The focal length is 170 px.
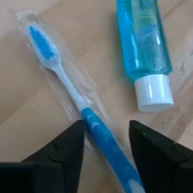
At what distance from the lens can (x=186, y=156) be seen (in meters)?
0.06

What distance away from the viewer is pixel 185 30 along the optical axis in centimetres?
15.1

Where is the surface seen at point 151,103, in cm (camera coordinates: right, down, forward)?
(3.3, 0.4, 10.4)

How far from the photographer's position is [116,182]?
10.1 centimetres

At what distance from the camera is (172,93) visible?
0.428 feet

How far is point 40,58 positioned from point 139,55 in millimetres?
61

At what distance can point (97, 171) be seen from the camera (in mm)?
100

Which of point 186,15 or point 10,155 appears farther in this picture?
point 186,15

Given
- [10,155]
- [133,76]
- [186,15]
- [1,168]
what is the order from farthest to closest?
1. [186,15]
2. [133,76]
3. [10,155]
4. [1,168]

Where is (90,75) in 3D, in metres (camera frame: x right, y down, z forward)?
(-0.004, -0.014, 0.114)

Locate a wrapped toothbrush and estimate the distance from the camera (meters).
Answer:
[78, 102], 0.104 meters

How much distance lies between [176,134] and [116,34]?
8.4 centimetres

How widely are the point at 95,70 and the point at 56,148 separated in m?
0.06

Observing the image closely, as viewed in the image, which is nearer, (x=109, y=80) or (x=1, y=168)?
(x=1, y=168)

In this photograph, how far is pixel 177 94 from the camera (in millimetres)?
132

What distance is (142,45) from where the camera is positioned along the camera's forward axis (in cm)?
10.8

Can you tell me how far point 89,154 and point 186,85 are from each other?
9.2 centimetres

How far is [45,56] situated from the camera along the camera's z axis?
0.10 m
